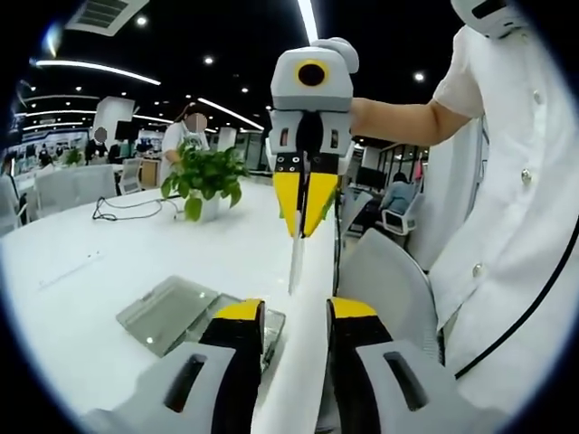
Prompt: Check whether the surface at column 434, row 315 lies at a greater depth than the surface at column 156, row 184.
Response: no

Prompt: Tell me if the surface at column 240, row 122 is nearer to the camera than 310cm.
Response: no

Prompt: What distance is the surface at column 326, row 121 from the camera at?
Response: 16cm

